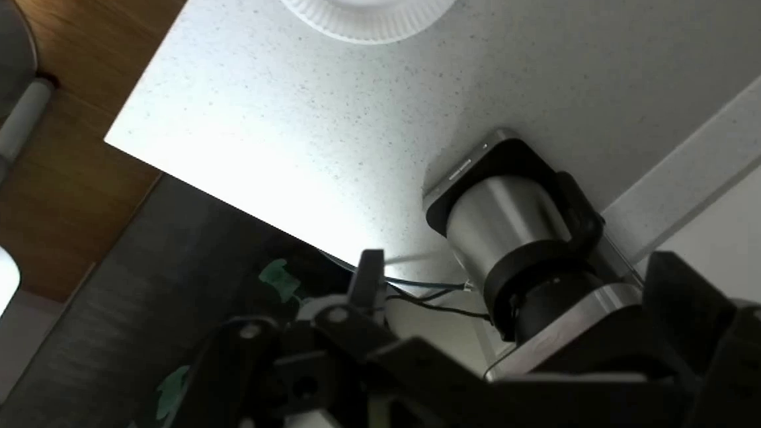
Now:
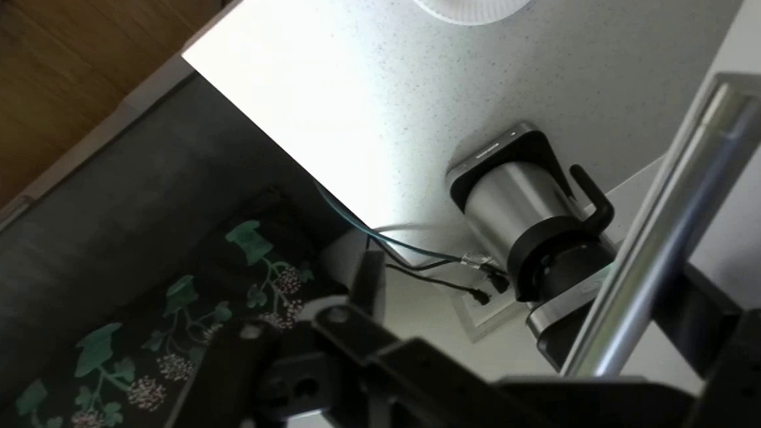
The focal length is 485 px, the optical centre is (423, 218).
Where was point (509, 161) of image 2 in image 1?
[489, 176]
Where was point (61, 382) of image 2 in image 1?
[146, 424]
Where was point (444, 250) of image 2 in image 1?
[445, 278]
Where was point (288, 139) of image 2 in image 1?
[239, 197]
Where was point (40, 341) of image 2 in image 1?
[128, 387]
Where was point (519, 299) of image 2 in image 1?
[503, 338]
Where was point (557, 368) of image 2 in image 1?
out of view
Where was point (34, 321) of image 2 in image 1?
[118, 370]
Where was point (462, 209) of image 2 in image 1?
[445, 236]
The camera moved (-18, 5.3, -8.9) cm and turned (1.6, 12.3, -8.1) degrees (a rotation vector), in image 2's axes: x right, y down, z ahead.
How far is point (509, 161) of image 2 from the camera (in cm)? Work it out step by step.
Same point in image 1: (489, 176)
Lens distortion: small
Without the rotation = (489, 176) rotated by (-1.6, -12.3, 8.1) degrees = (389, 192)
Shift in x = 389 − 509 = -120 px
Pixels from centre = 389 − 423 = -34 px
Depth = (focal length × move right − pixels from centre × move ahead) ÷ shift = (485 × (-18) − (-34) × (-8.9)) ÷ (-120) = (-8730 − 302.6) ÷ (-120) = -9032.6 ÷ (-120) = 75.3 cm
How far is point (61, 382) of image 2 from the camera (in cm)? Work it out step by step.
Same point in image 1: (146, 424)
Lens distortion: small
Without the rotation = (146, 424) rotated by (-1.6, -12.3, 8.1) degrees = (-54, 421)
Shift in x = -54 − 61 = -115 px
Pixels from centre = -54 − 423 = -477 px
Depth = (focal length × move right − pixels from centre × move ahead) ÷ shift = (485 × (-18) − (-477) × (-8.9)) ÷ (-115) = (-8730 − 4245.3) ÷ (-115) = -12975.3 ÷ (-115) = 112.8 cm
